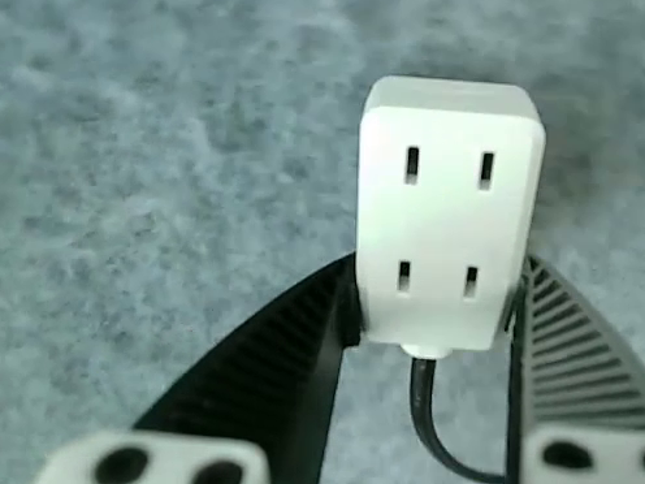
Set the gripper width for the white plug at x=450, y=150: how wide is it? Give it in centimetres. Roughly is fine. The white plug at x=450, y=150: about 3 centimetres.
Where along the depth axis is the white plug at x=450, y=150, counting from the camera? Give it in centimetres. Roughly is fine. Around 10 centimetres.
